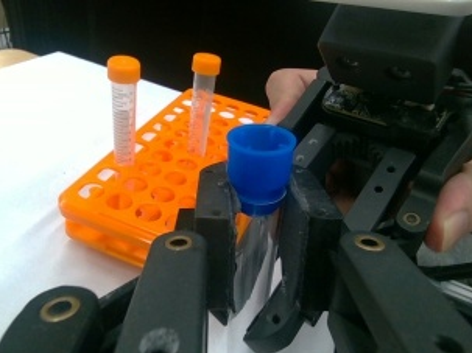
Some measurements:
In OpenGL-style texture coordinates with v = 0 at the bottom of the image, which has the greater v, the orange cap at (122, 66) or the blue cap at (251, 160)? the orange cap
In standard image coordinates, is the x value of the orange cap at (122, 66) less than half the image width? yes
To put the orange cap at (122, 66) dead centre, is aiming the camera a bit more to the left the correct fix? yes
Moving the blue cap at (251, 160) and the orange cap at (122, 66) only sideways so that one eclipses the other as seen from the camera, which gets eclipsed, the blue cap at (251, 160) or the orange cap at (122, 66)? the orange cap
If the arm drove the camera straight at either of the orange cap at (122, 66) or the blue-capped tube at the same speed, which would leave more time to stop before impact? the orange cap
